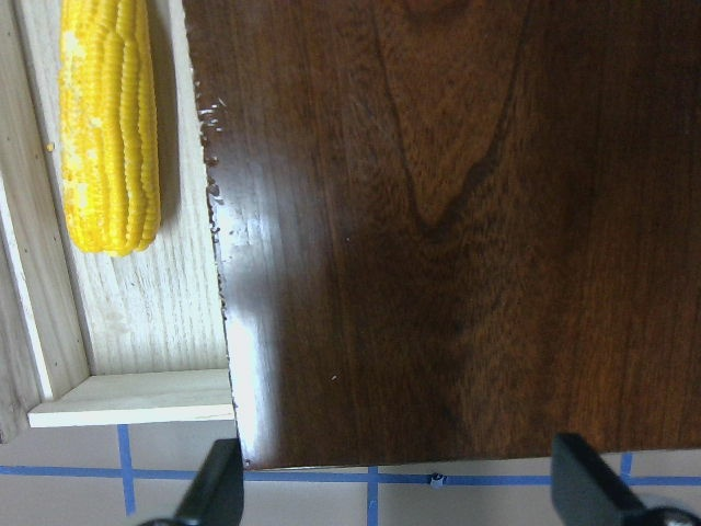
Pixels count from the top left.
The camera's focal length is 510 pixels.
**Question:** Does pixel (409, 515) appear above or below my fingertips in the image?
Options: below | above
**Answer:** below

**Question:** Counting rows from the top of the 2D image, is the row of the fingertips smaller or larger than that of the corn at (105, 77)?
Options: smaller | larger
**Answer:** larger

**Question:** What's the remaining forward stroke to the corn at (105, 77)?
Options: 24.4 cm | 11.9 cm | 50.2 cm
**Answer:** 11.9 cm

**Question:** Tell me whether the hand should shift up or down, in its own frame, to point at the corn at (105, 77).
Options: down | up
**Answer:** up

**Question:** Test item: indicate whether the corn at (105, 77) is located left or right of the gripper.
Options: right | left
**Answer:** left

